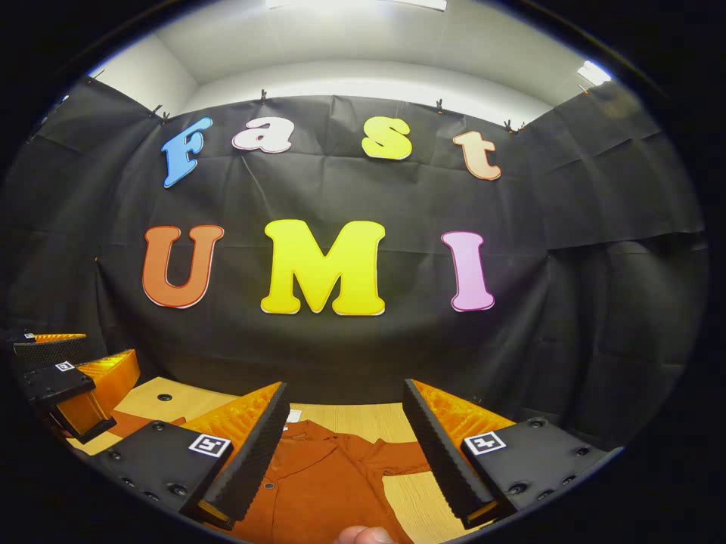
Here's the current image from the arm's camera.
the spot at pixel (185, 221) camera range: 25 in
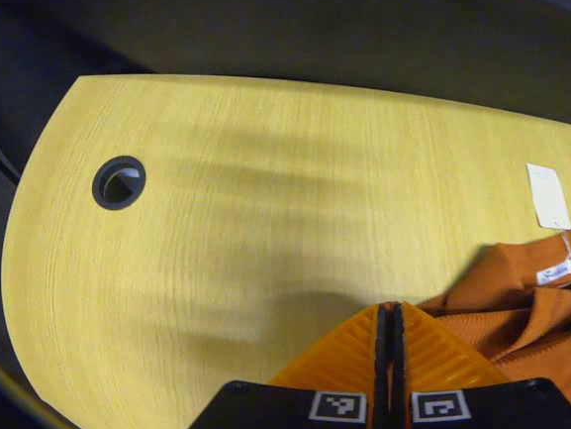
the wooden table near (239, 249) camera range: 9 in
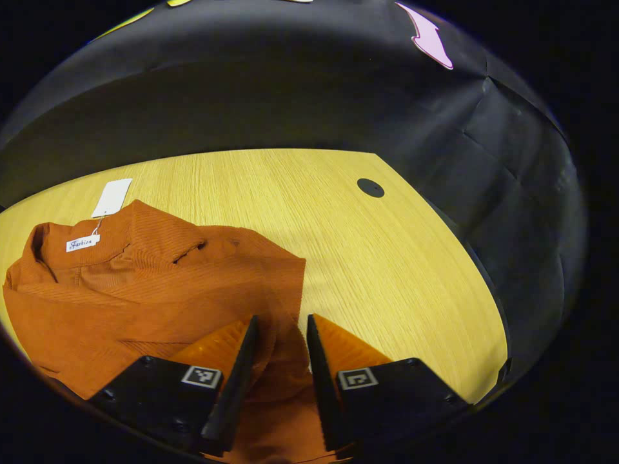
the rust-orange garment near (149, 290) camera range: 6 in
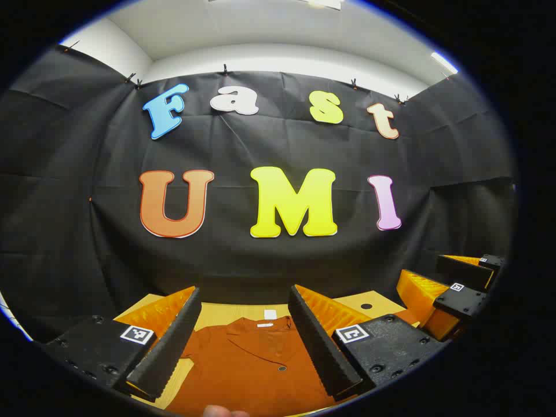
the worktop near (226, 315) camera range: 24 in
